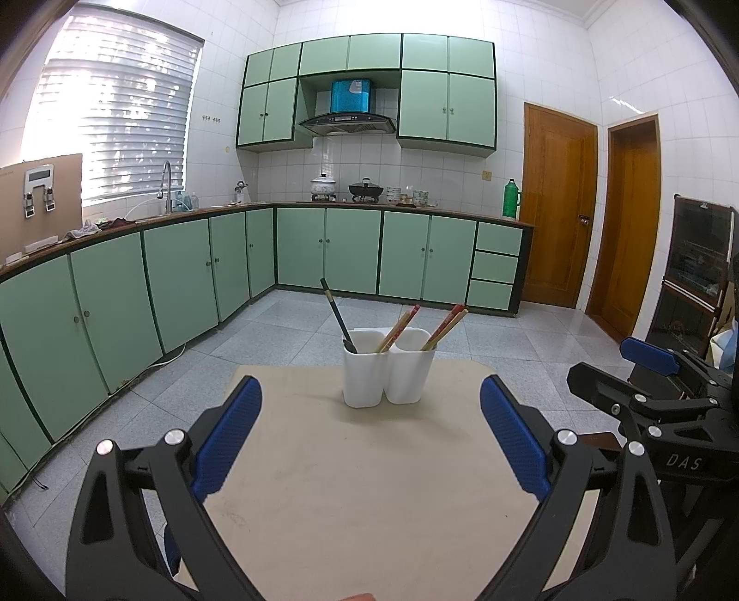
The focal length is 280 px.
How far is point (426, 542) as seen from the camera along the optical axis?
0.790ft

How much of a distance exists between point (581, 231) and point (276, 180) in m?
3.280

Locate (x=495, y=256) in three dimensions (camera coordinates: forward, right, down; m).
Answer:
(2.061, 0.974, -0.364)

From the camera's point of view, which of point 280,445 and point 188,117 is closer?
point 280,445

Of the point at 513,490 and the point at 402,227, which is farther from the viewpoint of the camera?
the point at 402,227

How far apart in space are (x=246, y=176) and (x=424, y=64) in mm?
2027

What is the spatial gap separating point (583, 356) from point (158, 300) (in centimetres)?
272.6

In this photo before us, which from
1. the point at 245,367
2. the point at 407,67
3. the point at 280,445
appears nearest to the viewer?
the point at 280,445

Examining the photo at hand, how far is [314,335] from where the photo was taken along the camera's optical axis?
1.782m

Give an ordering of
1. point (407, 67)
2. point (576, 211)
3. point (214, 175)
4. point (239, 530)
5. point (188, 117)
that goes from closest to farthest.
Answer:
point (239, 530) < point (188, 117) < point (407, 67) < point (214, 175) < point (576, 211)

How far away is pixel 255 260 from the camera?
211.9cm

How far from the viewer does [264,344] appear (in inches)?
63.87

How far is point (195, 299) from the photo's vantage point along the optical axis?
1.465 m

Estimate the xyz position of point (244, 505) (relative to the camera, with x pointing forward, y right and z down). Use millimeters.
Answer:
(266, -162, 257)

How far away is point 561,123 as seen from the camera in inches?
76.63

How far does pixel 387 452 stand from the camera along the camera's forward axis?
38.2 centimetres

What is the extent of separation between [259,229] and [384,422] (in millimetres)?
2059

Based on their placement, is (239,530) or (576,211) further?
(576,211)

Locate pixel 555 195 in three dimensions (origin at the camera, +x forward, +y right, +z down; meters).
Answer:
(2.244, 1.833, -1.073)

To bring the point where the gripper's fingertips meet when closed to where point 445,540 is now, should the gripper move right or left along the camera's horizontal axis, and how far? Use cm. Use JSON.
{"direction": "right", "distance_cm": 8.8}

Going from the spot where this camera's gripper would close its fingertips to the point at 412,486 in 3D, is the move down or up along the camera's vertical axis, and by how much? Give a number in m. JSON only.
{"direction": "down", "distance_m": 0.213}

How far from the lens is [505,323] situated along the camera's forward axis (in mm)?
2095

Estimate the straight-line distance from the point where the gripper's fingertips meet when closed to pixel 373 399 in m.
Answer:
0.365

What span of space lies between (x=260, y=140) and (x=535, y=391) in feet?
9.468

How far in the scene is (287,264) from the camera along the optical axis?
2.451 meters

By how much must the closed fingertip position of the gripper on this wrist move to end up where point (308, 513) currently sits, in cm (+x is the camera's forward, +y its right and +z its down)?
(14.3, -7.8, 22.5)

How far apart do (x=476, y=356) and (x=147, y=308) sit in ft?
6.150
